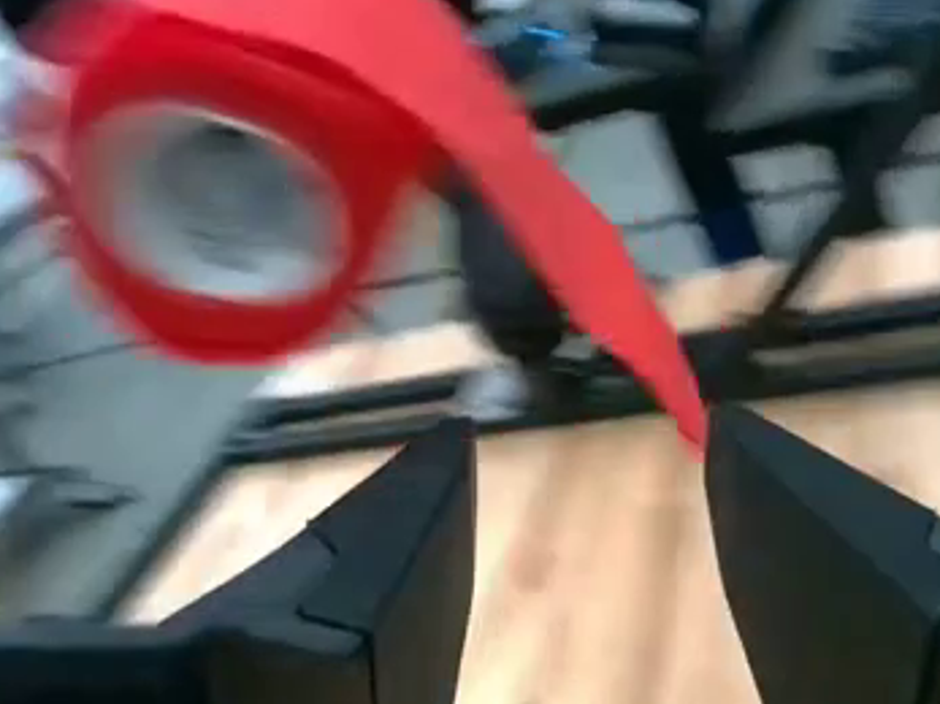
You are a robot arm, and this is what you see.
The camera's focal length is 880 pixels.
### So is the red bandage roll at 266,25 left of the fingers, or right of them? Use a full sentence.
Relative to my fingers, the red bandage roll at 266,25 is on my left.

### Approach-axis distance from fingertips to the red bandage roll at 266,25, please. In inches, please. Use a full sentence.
The along-axis distance from the fingertips to the red bandage roll at 266,25 works out to 0.5 inches.

